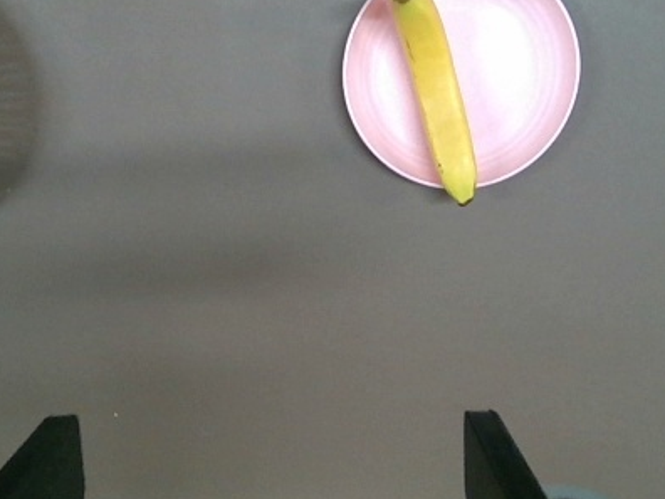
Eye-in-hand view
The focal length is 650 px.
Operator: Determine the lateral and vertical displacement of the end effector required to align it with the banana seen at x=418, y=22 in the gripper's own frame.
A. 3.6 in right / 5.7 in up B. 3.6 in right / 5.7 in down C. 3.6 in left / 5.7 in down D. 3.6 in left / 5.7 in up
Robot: A.
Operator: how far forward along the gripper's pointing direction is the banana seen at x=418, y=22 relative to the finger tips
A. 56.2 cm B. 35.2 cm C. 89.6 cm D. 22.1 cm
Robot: B.
